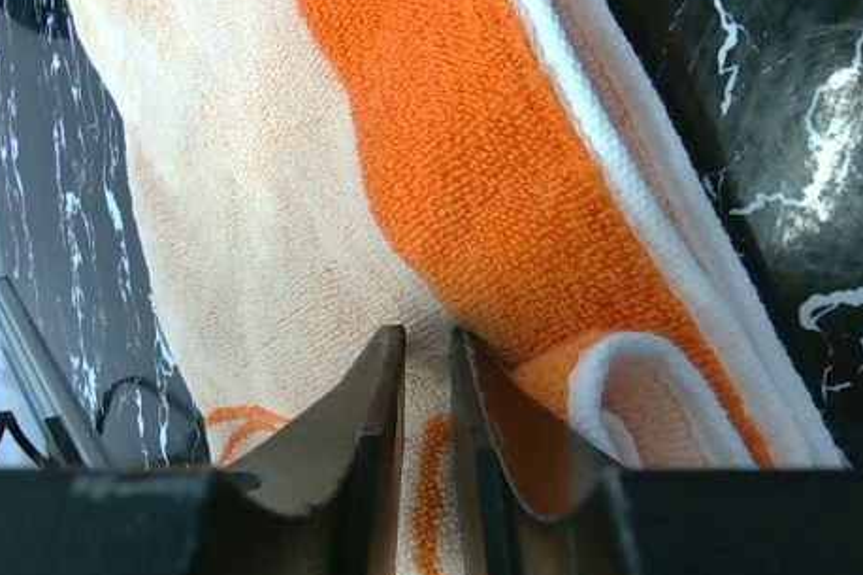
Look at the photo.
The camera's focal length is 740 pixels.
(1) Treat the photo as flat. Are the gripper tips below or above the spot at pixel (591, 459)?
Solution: Above
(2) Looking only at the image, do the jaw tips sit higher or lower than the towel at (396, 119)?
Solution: Lower
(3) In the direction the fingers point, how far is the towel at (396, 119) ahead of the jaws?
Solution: 0.033 metres
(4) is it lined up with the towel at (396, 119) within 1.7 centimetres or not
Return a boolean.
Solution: False
